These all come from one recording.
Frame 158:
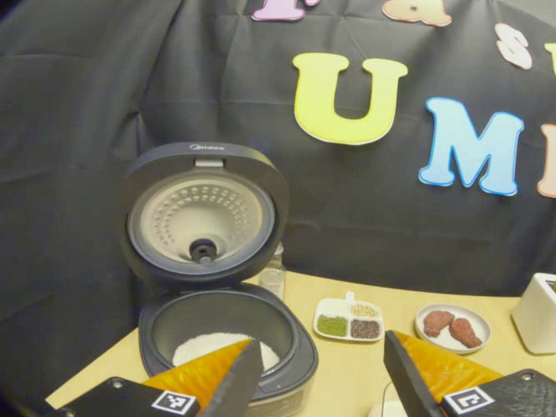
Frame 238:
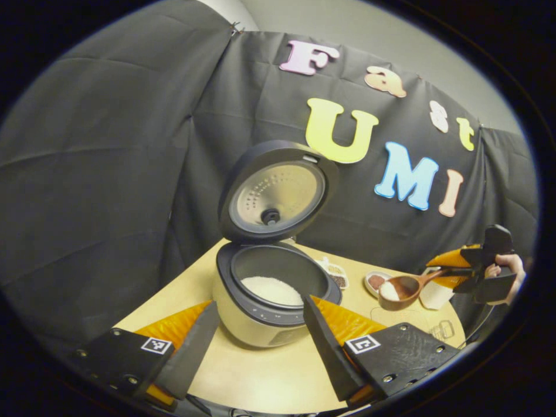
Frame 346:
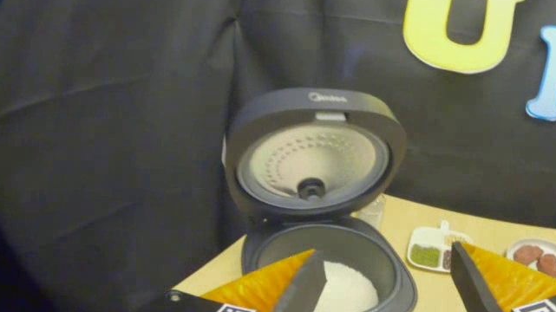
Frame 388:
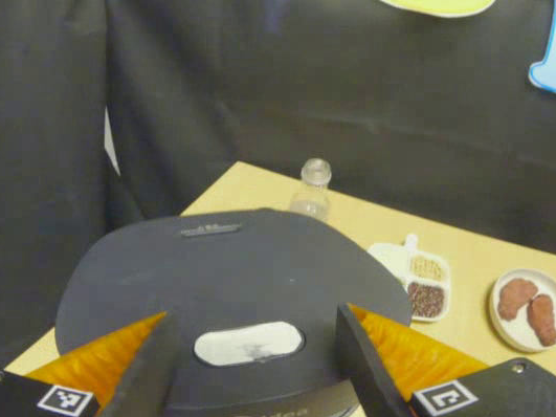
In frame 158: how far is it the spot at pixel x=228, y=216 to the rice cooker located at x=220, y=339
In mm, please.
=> 272 mm
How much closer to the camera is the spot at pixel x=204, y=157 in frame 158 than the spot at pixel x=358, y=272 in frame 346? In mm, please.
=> 186 mm
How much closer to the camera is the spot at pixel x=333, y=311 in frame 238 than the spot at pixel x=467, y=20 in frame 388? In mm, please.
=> 354 mm
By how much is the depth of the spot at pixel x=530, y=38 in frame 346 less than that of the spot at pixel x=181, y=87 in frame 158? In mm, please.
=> 381 mm
